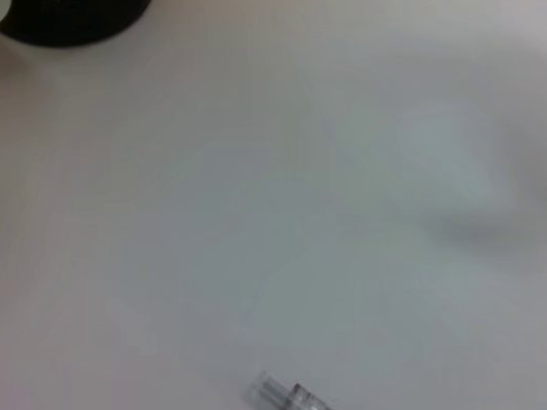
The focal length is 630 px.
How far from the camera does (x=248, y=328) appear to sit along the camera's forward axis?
0.222 m

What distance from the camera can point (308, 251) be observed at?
238 mm

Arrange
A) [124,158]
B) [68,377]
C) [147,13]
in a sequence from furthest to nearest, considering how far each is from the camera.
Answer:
[147,13], [124,158], [68,377]

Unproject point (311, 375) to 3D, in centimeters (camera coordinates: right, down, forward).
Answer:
(1.3, 5.8, 21.7)

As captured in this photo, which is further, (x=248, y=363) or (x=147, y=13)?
(x=147, y=13)

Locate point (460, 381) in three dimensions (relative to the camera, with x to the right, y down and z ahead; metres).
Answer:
(0.064, 0.061, 0.221)

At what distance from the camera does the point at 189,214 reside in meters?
0.240

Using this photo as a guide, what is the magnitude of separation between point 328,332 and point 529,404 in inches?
2.82

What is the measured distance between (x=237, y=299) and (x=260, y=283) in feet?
0.034

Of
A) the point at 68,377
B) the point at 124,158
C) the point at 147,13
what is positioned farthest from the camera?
the point at 147,13

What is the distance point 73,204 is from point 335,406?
4.72 inches

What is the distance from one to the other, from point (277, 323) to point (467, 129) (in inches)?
4.68

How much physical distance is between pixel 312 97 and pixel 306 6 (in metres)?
0.051

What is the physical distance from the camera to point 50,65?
0.265m

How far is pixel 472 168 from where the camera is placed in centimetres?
26.1

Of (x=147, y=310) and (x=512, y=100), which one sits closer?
(x=147, y=310)

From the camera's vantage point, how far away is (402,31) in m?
0.291

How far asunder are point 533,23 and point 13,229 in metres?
0.246

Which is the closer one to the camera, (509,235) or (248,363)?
(248,363)

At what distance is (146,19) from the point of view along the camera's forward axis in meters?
0.281

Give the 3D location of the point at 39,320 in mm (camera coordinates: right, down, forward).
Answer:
(-80, 40, 217)

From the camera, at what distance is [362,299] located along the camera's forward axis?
23.1cm

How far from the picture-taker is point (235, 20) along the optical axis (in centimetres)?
28.5
